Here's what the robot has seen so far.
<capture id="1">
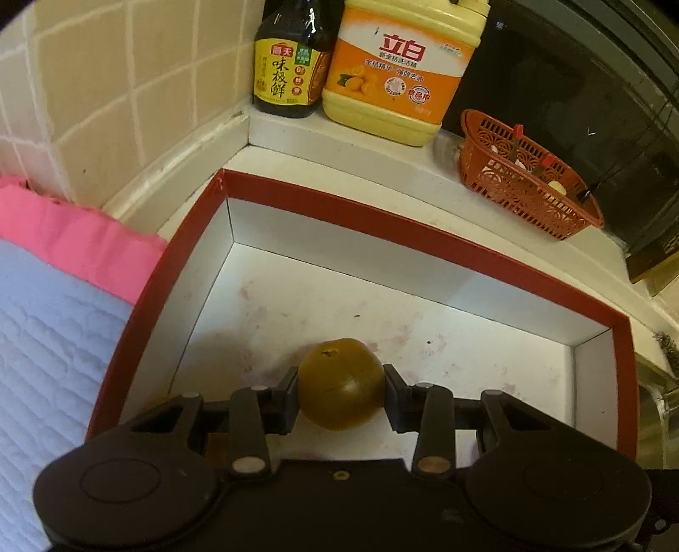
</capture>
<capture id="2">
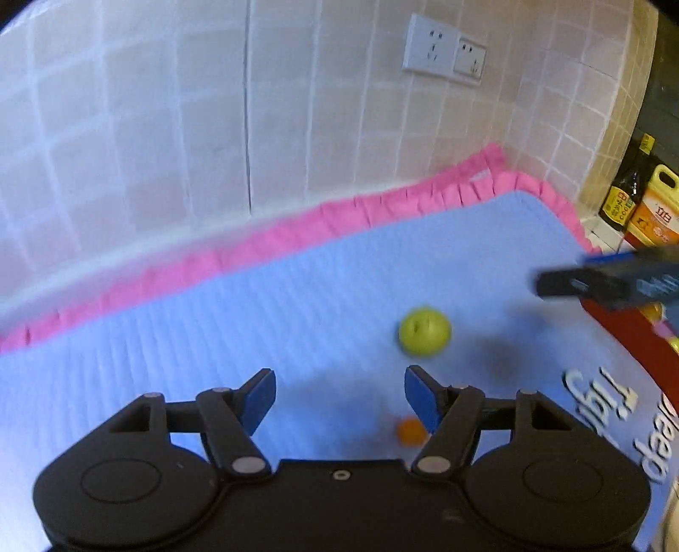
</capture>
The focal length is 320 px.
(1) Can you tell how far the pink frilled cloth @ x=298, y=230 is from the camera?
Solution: 0.394m
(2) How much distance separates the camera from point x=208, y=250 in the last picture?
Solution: 0.362m
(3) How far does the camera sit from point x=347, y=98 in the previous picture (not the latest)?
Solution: 0.305m
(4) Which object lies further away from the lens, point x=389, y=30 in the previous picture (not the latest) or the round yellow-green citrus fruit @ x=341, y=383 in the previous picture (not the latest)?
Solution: Point x=389, y=30 in the previous picture (not the latest)
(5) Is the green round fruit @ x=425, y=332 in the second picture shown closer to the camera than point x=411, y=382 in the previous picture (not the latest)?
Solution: No
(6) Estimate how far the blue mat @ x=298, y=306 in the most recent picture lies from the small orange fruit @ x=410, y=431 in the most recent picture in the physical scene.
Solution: 0.163m
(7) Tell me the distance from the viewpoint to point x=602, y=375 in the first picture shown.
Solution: 0.179m
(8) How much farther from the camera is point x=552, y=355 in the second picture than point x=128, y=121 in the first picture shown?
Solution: 0.129m
